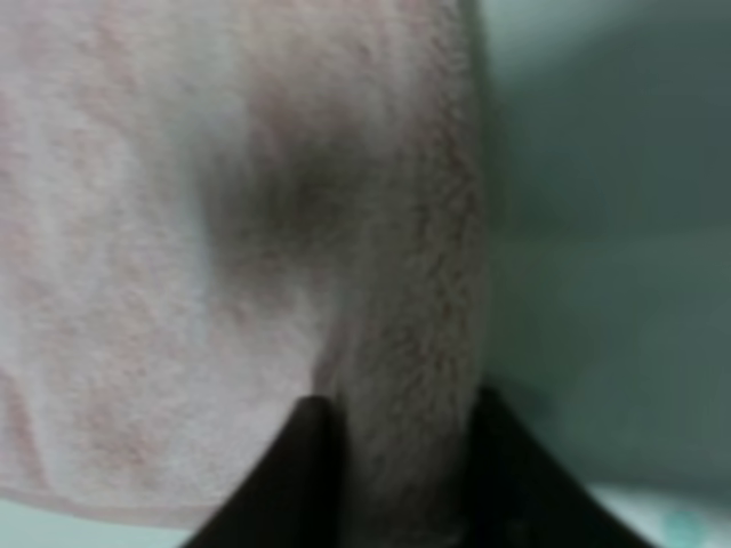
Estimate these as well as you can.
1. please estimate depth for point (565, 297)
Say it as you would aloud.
One hundred one millimetres.
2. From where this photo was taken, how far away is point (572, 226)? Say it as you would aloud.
Ninety-seven millimetres.
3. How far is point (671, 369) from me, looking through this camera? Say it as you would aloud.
Ninety-nine millimetres.
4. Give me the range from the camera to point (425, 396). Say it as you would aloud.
Ninety-three millimetres.
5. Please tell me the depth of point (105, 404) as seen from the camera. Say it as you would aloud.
One hundred thirty-five millimetres.
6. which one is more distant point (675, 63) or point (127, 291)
Point (127, 291).
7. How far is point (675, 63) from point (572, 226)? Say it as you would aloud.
Twenty-four millimetres.
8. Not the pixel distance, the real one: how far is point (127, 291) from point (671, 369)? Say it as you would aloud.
Eighty-nine millimetres.
